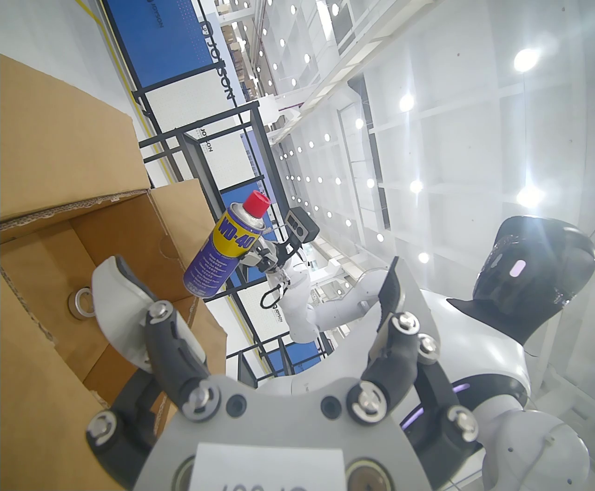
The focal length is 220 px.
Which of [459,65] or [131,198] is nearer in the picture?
[131,198]

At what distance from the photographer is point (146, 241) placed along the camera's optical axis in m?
0.42

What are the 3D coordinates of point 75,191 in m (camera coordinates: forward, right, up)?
(0.201, -0.200, 0.056)

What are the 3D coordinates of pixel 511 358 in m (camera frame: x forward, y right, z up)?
(0.365, 0.406, -0.194)

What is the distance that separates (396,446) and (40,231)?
481 millimetres

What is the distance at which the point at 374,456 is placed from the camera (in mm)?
48

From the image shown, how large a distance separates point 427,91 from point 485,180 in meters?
1.95

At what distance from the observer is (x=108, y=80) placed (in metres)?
1.94

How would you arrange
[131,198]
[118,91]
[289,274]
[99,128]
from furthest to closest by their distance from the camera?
[118,91]
[289,274]
[131,198]
[99,128]

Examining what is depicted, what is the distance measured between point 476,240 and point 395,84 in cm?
352.8

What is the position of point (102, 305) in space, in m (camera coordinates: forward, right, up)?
(0.084, -0.071, -0.022)

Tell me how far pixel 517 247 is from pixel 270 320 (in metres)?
3.52

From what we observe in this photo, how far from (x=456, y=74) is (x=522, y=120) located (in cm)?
128.5

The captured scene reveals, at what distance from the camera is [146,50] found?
2.30m

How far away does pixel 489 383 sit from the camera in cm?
33.1

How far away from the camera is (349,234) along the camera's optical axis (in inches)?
290.89

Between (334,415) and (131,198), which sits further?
(131,198)

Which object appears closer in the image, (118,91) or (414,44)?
(118,91)

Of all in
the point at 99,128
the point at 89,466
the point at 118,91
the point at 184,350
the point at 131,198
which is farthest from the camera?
the point at 118,91

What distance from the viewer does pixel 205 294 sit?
14.65 inches

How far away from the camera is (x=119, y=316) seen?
0.276ft

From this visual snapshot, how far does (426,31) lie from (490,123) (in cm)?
196.4

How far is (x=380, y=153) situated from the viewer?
540.9cm
